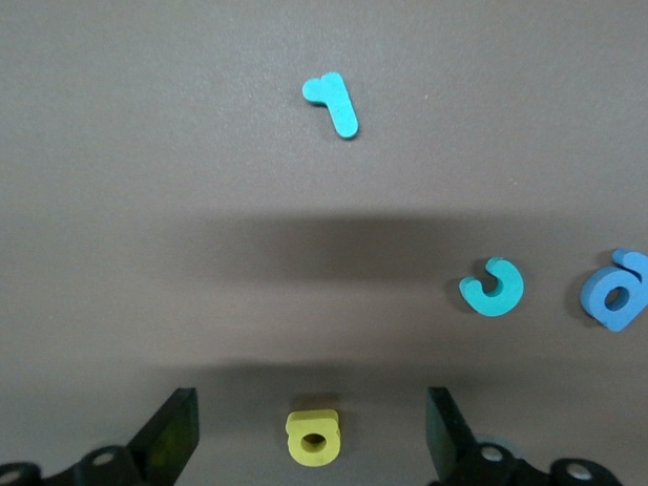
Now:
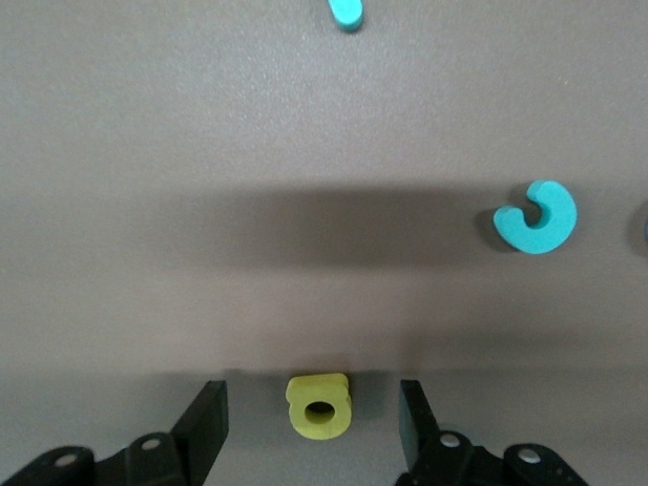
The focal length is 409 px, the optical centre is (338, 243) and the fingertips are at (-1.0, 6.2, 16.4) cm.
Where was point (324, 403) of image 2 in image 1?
[317, 435]
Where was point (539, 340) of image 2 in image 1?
[497, 384]
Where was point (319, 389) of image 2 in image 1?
[314, 423]
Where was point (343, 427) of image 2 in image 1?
[333, 456]
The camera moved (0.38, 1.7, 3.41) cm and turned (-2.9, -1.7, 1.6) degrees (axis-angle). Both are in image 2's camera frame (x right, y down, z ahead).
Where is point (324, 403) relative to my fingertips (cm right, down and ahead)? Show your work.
Match in image 1: (317, 435)
Lens distortion: small
Corrected for the turn = (317, 435) rotated by (2.9, 1.7, -1.6) degrees = (334, 410)
Parallax in x = 334 − 324 = 10 px
Pixels from centre = 334 − 338 = -4 px
Depth = (focal length × move right − pixels from centre × move ahead) ÷ parallax = (409 × 0.38 − (-4) × 3.41) ÷ 10 = (155.42 − (-13.64)) ÷ 10 = 169.06 ÷ 10 = 16.9 cm
Right of the camera = (x − centre x) × depth ÷ focal length = (324 − 338) × 16.9 ÷ 409 = -0.6 cm
Down from the camera = (y − centre y) × depth ÷ focal length = (403 − 243) × 16.9 ÷ 409 = 6.6 cm
From the fingertips = (right, down, depth) − fingertips = (-0.6, 6.6, 16.9) − (-1.0, 6.2, 16.4) = (0.4, 0.4, 0.5) cm
Would closing now pinch that exact spot? yes
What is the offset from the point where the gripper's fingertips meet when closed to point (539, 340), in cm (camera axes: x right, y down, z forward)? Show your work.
Match in image 1: (497, 384)
Lens distortion: small
Corrected for the turn = (497, 384) rotated by (2.9, 1.7, -1.6) degrees = (512, 358)
Parallax in x = 512 − 539 = -27 px
Pixels from centre = 512 − 338 = 174 px
Depth = (focal length × move right − pixels from centre × move ahead) ÷ parallax = (409 × 0.38 − 174 × 3.41) ÷ (-27) = (155.42 − 593.34) ÷ (-27) = -437.92 ÷ (-27) = 16.2 cm
Right of the camera = (x − centre x) × depth ÷ focal length = (539 − 338) × 16.2 ÷ 409 = 8.0 cm
Down from the camera = (y − centre y) × depth ÷ focal length = (340 − 243) × 16.2 ÷ 409 = 3.8 cm
From the fingertips = (right, down, depth) − fingertips = (8.0, 3.8, 16.2) − (-1.0, 6.2, 16.4) = (9.0, -2.4, -0.2) cm
Would closing now pinch that exact spot? no
